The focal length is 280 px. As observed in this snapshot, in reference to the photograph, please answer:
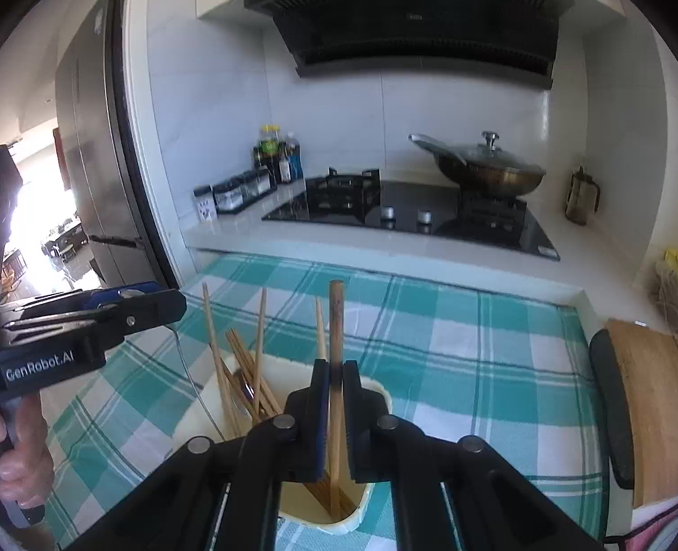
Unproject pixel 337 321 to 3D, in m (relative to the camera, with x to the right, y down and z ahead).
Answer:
(-0.001, 0.023, 0.138)

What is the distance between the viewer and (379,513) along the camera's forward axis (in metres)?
0.204

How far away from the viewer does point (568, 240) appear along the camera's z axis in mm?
556

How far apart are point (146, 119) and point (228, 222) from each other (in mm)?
408

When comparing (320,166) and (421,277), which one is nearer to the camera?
(421,277)

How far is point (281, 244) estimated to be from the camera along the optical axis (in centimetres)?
61.9

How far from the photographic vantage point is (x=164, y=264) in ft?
2.482

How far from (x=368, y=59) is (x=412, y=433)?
3.297 ft

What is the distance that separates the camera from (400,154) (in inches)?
37.51

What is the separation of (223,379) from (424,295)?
0.382 metres

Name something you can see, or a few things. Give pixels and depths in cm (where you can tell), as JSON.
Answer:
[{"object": "wooden cutting board", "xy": [653, 410]}, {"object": "single chopstick", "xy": [337, 316], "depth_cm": 13.9}, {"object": "container", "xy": [374, 388]}]

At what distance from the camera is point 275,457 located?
6.2 cm

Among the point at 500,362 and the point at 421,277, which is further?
the point at 421,277

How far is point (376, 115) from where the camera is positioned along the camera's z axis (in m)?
0.898

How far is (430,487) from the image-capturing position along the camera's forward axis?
4.9 centimetres

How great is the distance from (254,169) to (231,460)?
1055mm

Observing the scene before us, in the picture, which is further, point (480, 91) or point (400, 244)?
point (480, 91)

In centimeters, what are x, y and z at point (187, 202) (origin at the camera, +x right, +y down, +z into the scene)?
(-46.3, -23.2, 73.7)
